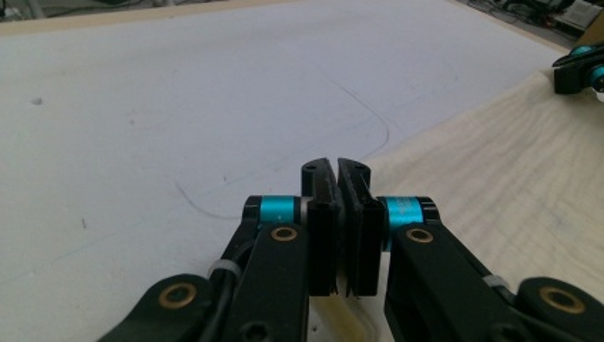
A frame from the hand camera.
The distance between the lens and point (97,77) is 0.21 m.
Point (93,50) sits 0.23 m from the camera.
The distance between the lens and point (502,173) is 0.20 m.
